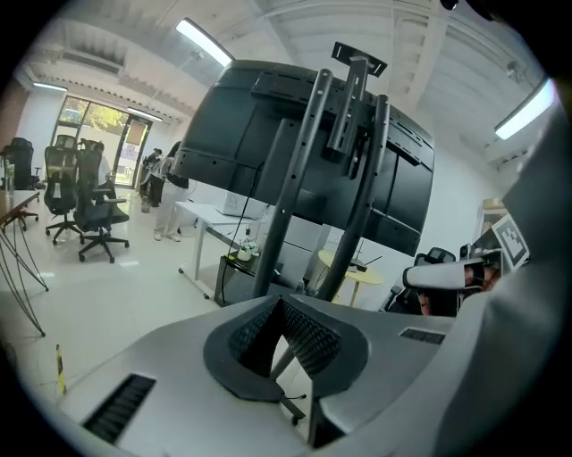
Could you check which is nearer to the camera, the point at [271, 266] or the point at [198, 189]?
Answer:
the point at [271, 266]
How far is the stand at pixel [294, 170] from me, looking through this camera?
Answer:
32.6 centimetres
